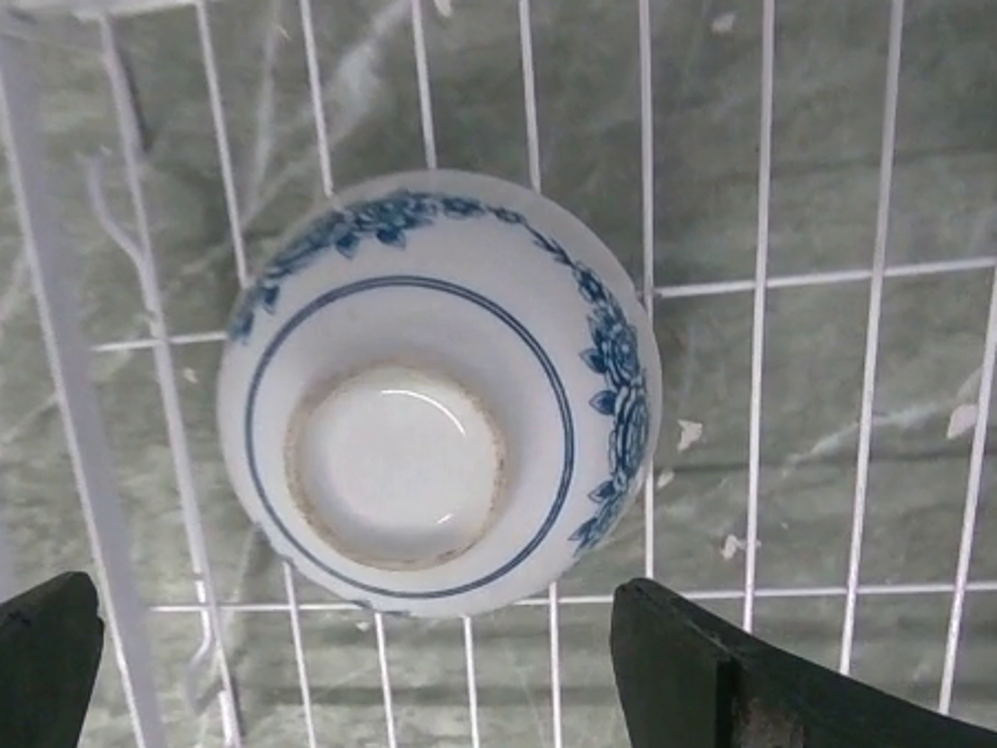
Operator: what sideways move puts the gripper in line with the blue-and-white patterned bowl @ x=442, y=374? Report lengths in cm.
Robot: Approximately 1.4 centimeters to the right.
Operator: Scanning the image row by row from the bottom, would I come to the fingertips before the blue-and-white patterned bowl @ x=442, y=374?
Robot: Yes.
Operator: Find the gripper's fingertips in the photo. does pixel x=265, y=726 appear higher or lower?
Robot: In the photo, pixel x=265, y=726 appears lower than the gripper's fingertips.
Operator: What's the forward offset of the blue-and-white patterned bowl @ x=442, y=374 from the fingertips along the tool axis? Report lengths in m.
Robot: Roughly 0.050 meters.
